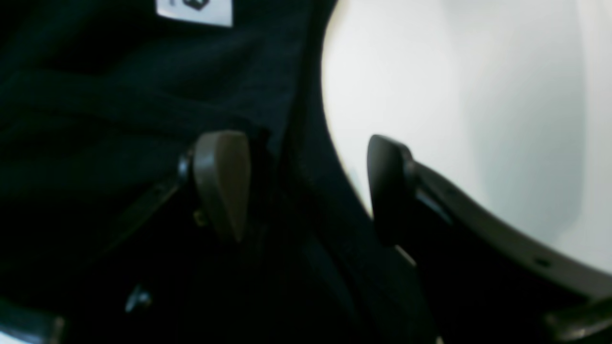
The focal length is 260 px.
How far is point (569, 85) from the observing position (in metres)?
0.142

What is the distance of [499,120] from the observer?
13.4cm

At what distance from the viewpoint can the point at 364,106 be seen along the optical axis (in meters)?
0.127

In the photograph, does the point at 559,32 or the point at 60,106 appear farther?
the point at 559,32

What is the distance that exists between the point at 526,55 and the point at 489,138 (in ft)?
0.177

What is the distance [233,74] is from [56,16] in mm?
83

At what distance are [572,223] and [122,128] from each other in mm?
223

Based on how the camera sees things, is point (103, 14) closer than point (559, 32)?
Yes

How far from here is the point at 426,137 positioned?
0.129 metres

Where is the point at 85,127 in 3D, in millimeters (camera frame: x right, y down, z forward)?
(-95, -19, 112)

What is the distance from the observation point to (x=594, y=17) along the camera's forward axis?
14.9 centimetres

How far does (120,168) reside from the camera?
4.32 inches

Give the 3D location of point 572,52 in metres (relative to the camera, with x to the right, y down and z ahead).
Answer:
(0.149, -0.067, 0.144)

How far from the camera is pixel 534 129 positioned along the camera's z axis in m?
0.136

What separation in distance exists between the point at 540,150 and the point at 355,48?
0.360ft

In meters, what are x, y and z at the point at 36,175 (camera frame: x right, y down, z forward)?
(-0.112, 0.001, 0.107)

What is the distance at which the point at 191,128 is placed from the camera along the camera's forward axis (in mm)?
114

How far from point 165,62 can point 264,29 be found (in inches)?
1.83

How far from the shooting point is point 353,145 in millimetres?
115
